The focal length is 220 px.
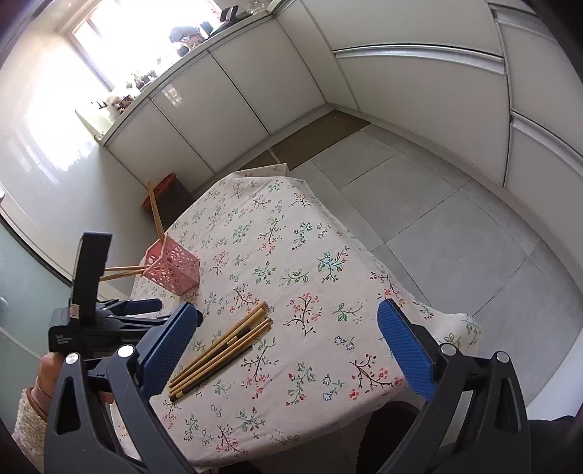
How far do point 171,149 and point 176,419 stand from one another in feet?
4.241

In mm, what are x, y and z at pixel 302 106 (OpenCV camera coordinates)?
(90, -803, 1168)

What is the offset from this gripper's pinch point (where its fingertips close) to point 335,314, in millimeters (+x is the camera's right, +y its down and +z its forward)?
(55, 49, 122)

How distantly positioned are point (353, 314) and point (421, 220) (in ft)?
1.464

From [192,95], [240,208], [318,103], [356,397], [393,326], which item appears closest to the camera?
[393,326]

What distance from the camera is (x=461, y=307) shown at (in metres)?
0.369

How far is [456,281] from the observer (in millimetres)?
405

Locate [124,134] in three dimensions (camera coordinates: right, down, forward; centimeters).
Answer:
(-94.8, -61.6, 93.6)

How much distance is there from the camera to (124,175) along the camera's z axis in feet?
3.373

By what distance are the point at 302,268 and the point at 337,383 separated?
0.542 ft

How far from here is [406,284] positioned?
478 mm

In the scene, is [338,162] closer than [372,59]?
No

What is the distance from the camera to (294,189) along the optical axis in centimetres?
44.8

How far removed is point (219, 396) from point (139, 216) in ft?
3.631

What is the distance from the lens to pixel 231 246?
1.442 ft

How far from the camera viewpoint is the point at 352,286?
0.261 meters

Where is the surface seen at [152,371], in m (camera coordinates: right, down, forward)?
(-0.050, 0.049, 0.062)

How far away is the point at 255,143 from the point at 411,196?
97.7 cm

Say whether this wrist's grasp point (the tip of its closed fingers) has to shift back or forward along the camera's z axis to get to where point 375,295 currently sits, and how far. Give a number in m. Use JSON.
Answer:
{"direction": "forward", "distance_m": 0.109}

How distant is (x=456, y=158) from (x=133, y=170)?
1.590 m

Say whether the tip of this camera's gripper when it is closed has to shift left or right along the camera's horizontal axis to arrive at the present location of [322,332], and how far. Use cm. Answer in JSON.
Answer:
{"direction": "right", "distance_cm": 4.0}

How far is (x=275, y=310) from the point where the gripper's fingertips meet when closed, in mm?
179

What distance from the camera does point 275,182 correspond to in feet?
1.631

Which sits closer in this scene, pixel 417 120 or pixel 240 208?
pixel 240 208

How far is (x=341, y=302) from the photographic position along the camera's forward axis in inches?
10.08

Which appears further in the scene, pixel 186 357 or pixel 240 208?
pixel 240 208

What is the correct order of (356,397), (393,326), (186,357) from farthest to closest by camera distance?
(186,357)
(356,397)
(393,326)
